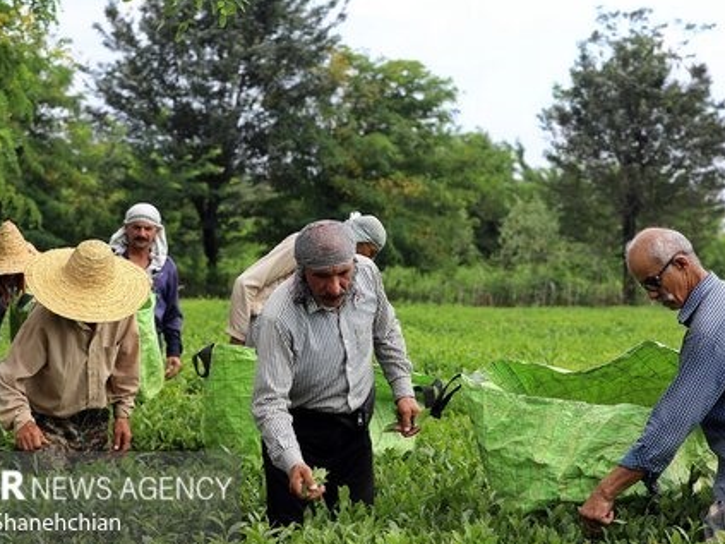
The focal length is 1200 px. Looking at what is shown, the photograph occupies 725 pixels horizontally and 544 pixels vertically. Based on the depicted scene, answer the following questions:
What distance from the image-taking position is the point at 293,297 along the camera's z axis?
4.14 m

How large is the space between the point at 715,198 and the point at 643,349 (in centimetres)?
3178

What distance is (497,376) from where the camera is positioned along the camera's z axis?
4.95 meters

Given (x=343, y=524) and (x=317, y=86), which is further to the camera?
(x=317, y=86)

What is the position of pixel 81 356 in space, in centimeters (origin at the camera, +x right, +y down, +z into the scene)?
(-113, 34, 487)

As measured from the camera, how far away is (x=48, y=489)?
4468 mm

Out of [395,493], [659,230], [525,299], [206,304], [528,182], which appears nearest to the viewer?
[659,230]

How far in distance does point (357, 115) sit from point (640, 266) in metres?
32.6

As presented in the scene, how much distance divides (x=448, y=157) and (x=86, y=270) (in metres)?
32.6

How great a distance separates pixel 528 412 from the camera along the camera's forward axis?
4.04m

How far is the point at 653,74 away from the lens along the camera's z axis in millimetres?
34519

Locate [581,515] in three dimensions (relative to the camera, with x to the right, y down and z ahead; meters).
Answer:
(0.69, 0.76, 3.75)

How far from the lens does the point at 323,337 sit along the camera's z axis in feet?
13.8

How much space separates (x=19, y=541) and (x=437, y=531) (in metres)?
1.47

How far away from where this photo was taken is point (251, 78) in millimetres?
33331

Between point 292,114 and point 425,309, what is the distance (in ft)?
35.2

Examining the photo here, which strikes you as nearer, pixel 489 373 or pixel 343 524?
pixel 343 524

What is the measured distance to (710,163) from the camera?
34.5 m

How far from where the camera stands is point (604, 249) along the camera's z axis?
120 feet

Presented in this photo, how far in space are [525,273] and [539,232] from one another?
4.65 m

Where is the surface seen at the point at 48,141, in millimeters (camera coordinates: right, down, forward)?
(-8437, -3504, 32624)

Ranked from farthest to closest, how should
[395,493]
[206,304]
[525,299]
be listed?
[525,299] → [206,304] → [395,493]

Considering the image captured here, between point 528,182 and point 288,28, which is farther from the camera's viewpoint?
point 528,182
